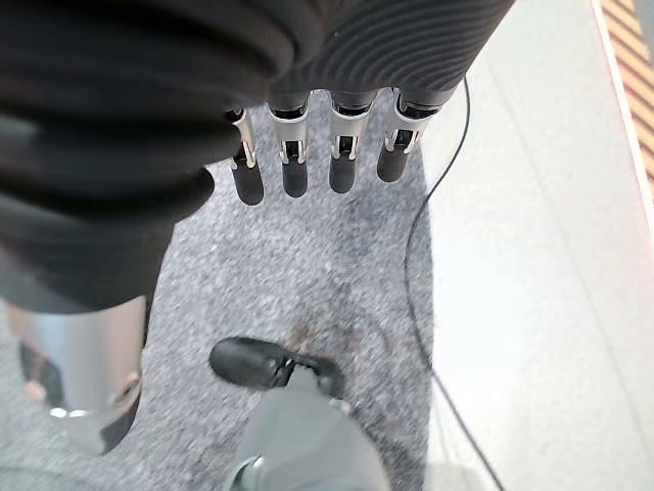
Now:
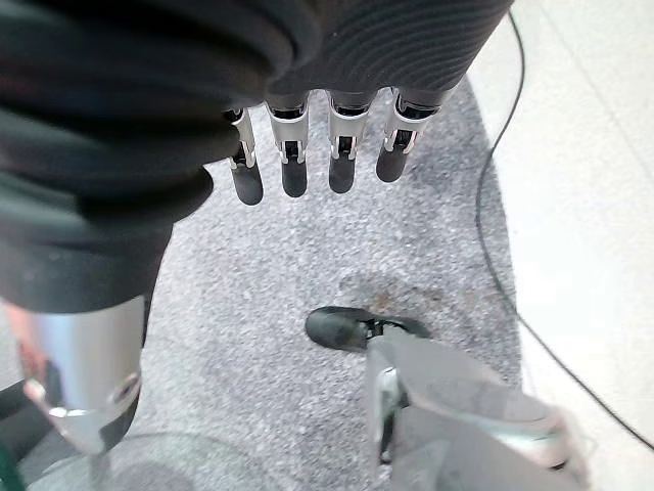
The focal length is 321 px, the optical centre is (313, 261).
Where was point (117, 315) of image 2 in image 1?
on the gripper
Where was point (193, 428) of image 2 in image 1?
[56, 465]
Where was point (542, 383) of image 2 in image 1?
[448, 438]
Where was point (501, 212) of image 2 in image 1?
[429, 258]
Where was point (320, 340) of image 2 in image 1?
[225, 374]
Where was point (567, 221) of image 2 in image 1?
[488, 276]
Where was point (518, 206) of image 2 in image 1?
[446, 255]
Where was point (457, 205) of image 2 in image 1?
[388, 244]
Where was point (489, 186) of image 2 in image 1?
[421, 231]
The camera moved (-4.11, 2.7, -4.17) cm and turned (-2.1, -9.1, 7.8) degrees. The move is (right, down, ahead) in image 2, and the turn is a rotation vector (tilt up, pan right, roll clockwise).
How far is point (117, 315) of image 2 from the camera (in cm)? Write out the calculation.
Match in image 1: it moves with the camera, so can't triangulate
Depth by eye ≈ 5.5 cm
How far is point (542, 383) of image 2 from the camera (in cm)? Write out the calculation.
Match in image 1: (448, 438)
Lens distortion: small
With the camera's turn undone = (448, 438) rotated by (2.1, 9.1, -7.8) degrees = (534, 413)
Disparity in y = 413 - 383 = 30 px
Pixels from centre = 413 - 261 = 152 px
Depth = (focal length × move down - pixels from centre × move ahead) / disparity = (321 × 2.7 - 152 × (-4.17)) / 30 = (866.7 - (-633.84)) / 30 = 1500.54 / 30 = 50.0 cm
